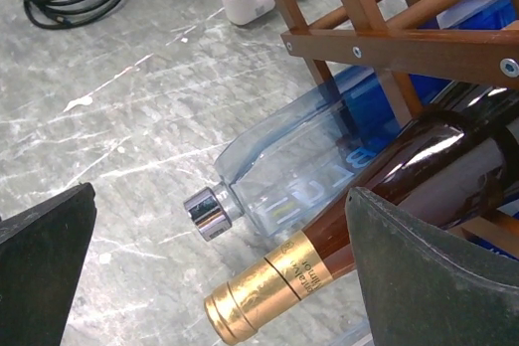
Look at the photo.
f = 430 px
Answer: to be horizontally centred in the photo, the wine bottle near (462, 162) moves left.
For the gold cap near (286, 274) to end up where the wine bottle near (462, 162) is, the camera-frame move is 3.3 in right, 2.1 in up and 0.1 in back.
